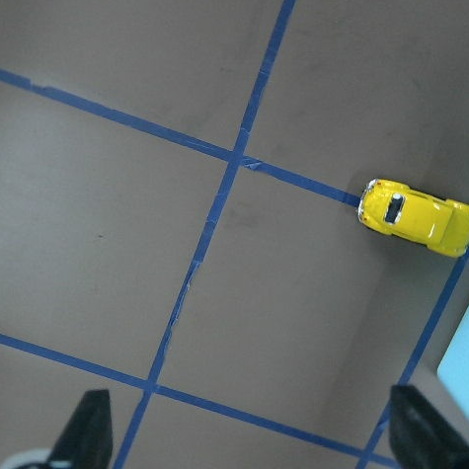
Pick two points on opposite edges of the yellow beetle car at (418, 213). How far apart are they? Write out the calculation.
True size ≈ 4.1 cm
Opposite edges: (409, 240), (425, 194)
Apparent size = √((425 − 409)² + (240 − 194)²) = 49 px
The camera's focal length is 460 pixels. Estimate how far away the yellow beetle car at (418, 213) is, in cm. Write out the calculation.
Distance from the camera = focal length × true size ÷ apparent size = 460 × 4.1 ÷ 49 = 38.5 cm
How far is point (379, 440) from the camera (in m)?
0.478
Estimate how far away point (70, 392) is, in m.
0.462
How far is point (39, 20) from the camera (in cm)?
38.9
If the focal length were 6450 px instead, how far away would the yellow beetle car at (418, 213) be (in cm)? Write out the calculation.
Distance from the camera = focal length × true size ÷ apparent size = 6450 × 4.1 ÷ 49 = 539.7 cm
